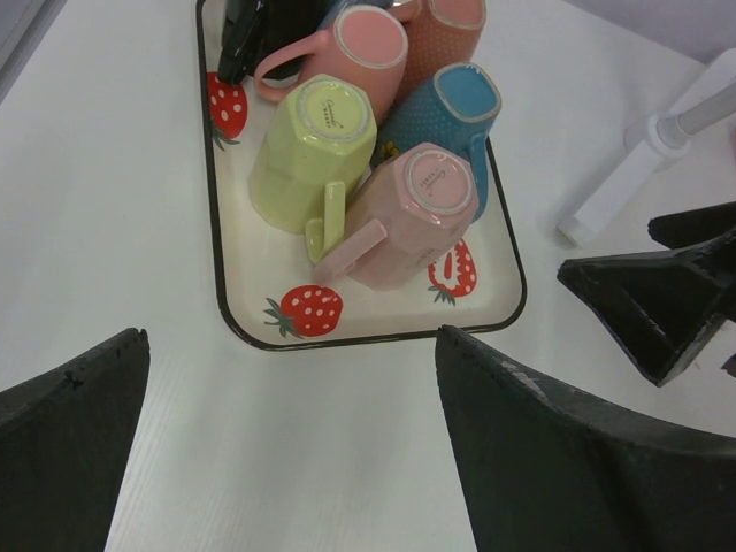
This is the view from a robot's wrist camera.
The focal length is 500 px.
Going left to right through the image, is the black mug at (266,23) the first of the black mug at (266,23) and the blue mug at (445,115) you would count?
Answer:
Yes
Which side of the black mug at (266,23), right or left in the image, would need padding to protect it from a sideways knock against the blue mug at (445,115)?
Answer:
Right
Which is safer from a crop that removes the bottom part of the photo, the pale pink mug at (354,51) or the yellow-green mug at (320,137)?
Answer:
The pale pink mug
